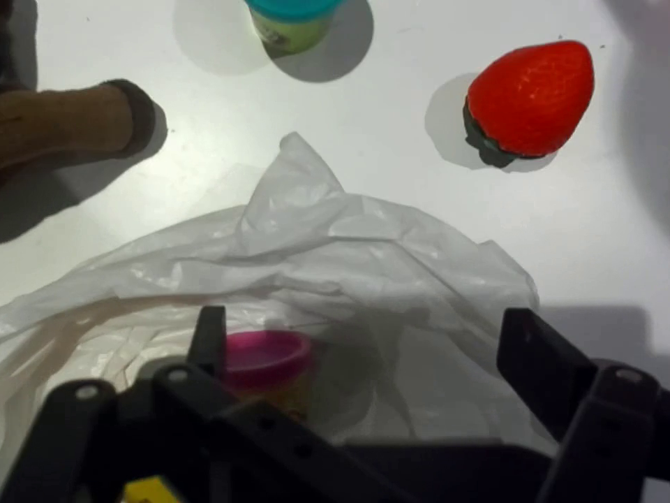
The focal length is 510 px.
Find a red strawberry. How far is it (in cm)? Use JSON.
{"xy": [534, 98], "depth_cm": 19.8}
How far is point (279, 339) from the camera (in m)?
0.230
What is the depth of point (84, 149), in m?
0.211
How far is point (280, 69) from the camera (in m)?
0.241
